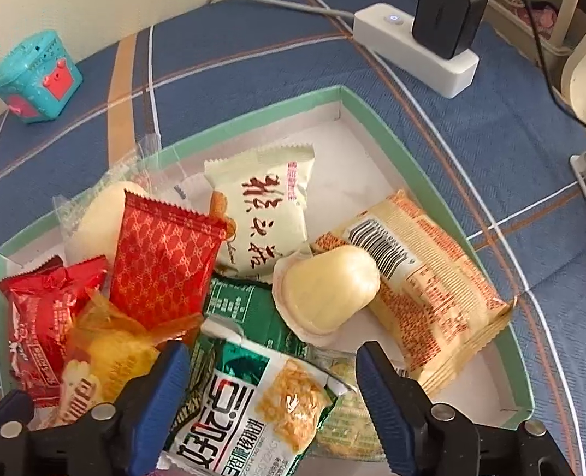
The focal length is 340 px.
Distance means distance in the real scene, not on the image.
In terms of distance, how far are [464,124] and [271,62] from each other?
17.1cm

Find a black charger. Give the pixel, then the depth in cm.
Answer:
(421, 41), 22.8 cm

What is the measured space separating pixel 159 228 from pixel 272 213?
6.1 centimetres

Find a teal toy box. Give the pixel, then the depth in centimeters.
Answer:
(37, 78), 24.0 centimeters

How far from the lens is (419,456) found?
0.062 meters

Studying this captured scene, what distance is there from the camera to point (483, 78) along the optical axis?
25.5 cm

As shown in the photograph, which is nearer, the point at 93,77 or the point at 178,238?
the point at 178,238

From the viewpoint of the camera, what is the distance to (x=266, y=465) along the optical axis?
10.8cm

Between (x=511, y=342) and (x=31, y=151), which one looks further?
(x=31, y=151)

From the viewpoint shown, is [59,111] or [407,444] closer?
[407,444]

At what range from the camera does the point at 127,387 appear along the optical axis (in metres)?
0.081

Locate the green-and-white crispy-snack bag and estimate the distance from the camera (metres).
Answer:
[252, 413], 0.112 metres

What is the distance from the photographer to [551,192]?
0.202 metres

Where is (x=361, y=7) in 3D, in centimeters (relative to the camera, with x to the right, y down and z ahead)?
(8.2, -26.4, 31.3)

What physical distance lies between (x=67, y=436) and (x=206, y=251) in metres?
0.096

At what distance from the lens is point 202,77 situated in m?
0.269

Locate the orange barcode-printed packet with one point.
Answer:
(421, 275)

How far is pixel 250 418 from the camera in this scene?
0.112 metres

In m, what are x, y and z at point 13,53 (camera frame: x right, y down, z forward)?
(-0.294, -0.208, 0.226)

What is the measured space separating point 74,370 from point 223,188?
119 mm

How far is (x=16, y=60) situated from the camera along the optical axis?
0.218 meters
